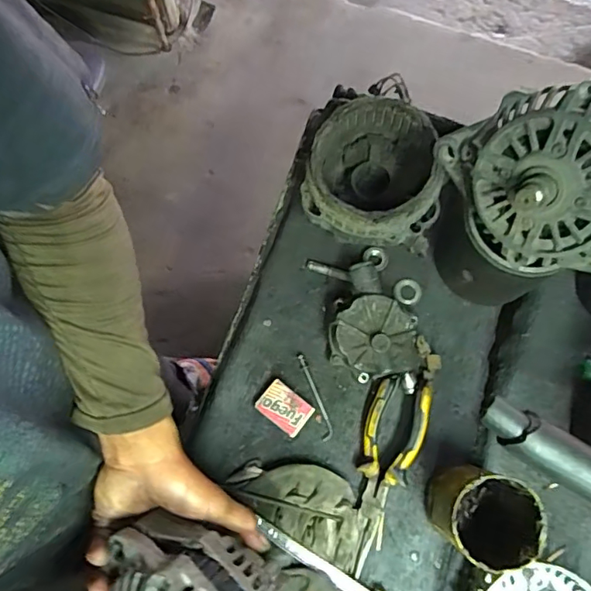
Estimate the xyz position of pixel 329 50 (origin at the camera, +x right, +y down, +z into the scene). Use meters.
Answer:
(0.111, -0.794, 1.704)

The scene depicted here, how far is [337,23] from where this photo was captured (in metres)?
1.70

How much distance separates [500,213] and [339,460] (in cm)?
29.4

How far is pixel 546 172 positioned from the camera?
386 mm

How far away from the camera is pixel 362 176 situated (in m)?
0.59

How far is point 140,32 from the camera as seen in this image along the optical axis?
1.65m

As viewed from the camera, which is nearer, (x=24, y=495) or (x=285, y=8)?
(x=24, y=495)

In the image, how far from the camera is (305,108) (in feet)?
5.04

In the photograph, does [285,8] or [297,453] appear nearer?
[297,453]

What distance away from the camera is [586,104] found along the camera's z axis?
1.196 ft

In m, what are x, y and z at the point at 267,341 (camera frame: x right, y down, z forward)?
(-0.031, 0.051, 0.573)

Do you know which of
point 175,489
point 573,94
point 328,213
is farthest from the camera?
point 328,213

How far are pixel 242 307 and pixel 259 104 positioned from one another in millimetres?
1138

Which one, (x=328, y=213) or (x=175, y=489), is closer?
(x=175, y=489)

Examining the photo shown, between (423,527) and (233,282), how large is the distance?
1045mm

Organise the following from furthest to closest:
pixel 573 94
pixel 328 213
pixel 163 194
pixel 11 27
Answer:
pixel 163 194 > pixel 328 213 > pixel 573 94 > pixel 11 27

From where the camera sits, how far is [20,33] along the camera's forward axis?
0.856 ft

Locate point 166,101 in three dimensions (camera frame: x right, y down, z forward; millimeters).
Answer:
(-384, -578, 1567)

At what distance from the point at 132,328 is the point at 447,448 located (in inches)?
13.58

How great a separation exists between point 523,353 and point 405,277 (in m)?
0.15

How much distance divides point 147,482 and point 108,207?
21.9cm

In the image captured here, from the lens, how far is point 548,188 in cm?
38.9

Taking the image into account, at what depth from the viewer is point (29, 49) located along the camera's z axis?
0.876ft
